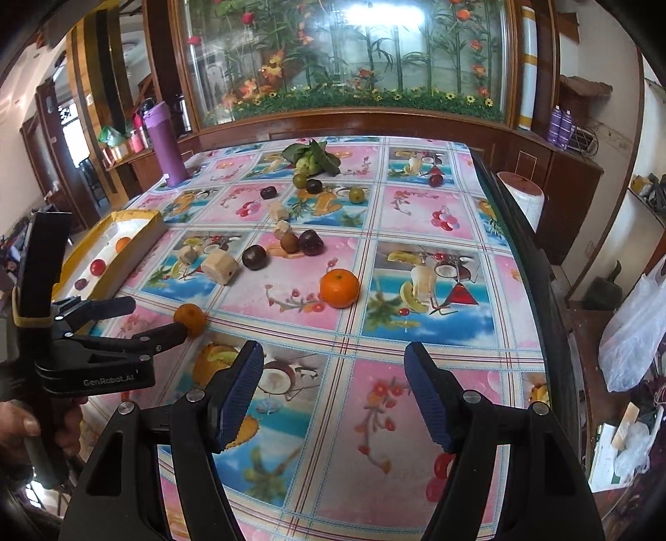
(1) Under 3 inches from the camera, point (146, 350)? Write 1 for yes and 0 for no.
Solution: 0
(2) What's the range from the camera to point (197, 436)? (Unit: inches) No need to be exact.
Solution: 2 inches
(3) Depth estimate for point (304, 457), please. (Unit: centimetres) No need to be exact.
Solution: 14 centimetres
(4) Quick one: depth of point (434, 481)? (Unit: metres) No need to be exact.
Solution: 0.12 metres
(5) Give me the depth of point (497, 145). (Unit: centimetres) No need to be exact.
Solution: 97 centimetres
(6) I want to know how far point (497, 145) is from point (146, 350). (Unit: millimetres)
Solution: 1465 millimetres
